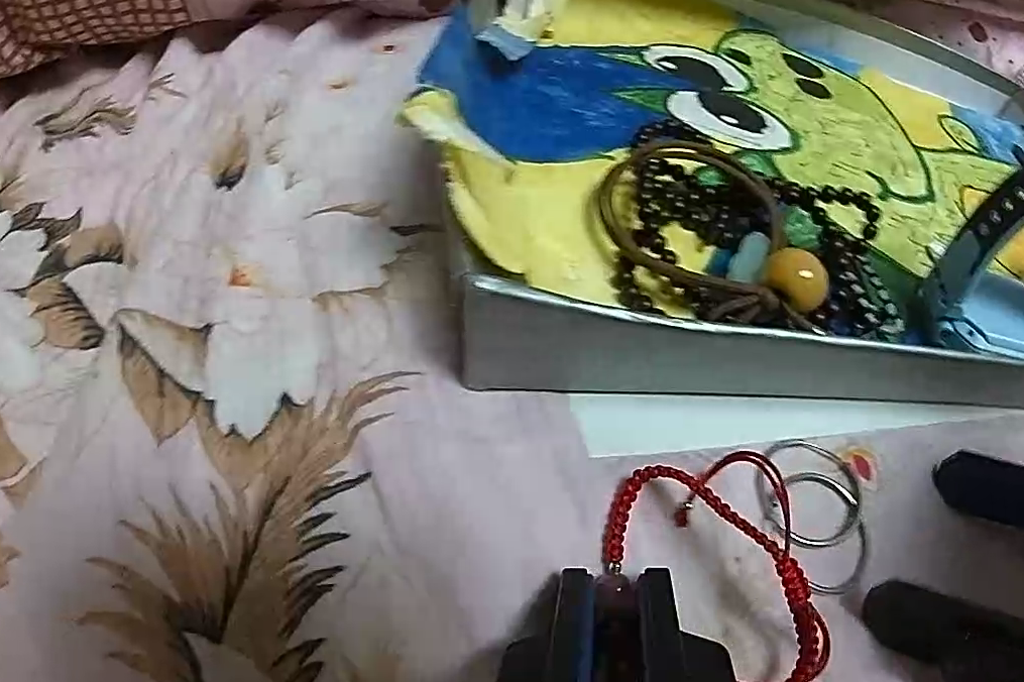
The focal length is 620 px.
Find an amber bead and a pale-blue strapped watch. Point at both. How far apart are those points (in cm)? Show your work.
Amber bead: at (797, 275), depth ≈ 15.4 cm
Pale-blue strapped watch: at (1007, 316), depth ≈ 17.4 cm
Gap in the image plane ≈ 8.4 cm
Depth gap = 17.4 - 15.4 = 2.0 cm
Distance = √(gap in the image plane² + depth gap²) = √(8.4² + 2.0²) = 8.6 cm
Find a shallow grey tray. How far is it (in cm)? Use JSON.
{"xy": [805, 381], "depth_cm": 14.9}
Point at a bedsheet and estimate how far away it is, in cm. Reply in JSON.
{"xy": [99, 376], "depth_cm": 10.2}
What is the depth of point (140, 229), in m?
0.139
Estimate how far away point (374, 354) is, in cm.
13.9
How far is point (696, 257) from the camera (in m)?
0.180
